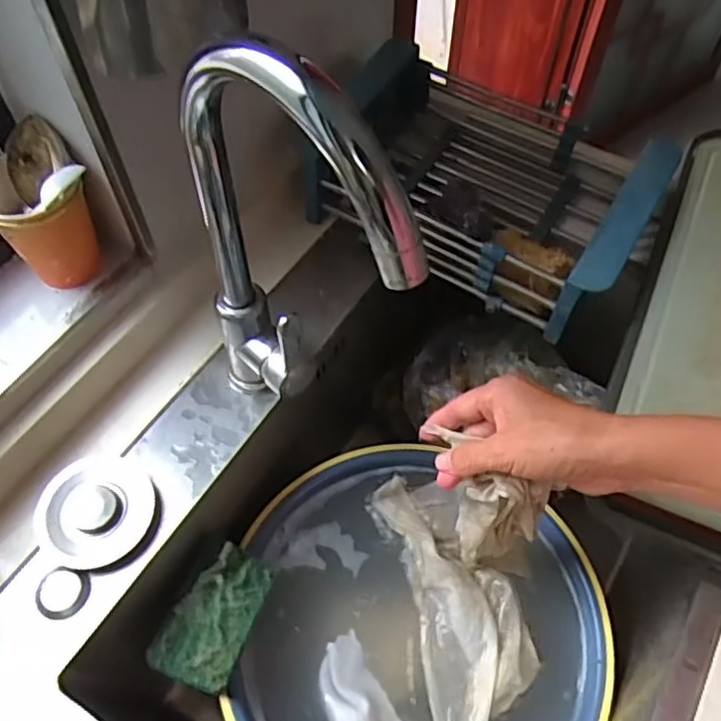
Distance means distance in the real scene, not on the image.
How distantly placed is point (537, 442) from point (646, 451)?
58 mm

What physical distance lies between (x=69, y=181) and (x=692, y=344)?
0.50 metres

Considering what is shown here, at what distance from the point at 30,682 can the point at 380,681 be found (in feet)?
0.88

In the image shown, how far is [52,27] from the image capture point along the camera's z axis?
392mm

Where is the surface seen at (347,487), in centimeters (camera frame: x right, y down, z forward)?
(-1.3, 12.4, 63.4)

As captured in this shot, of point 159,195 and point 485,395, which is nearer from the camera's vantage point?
point 485,395

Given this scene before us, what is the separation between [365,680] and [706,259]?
470mm

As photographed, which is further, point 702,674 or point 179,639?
point 179,639

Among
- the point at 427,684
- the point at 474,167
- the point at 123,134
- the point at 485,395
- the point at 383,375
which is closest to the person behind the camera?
the point at 485,395

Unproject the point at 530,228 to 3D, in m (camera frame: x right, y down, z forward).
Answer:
(0.171, -0.133, 0.656)

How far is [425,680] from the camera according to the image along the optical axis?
0.55 m

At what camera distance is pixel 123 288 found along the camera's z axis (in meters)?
0.55

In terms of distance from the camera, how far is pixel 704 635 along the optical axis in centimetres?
45.6

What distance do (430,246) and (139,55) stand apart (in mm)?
285

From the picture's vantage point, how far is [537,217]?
0.67m

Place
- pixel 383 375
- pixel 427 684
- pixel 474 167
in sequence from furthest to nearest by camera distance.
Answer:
pixel 383 375, pixel 474 167, pixel 427 684

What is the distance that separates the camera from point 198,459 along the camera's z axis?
53.3cm

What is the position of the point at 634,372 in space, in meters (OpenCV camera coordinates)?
(0.220, 0.010, 0.523)

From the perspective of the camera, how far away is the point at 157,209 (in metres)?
0.53

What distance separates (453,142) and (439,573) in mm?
448

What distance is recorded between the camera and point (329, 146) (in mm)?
269

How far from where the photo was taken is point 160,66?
0.43 m

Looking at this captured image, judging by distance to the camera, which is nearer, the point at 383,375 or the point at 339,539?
the point at 339,539
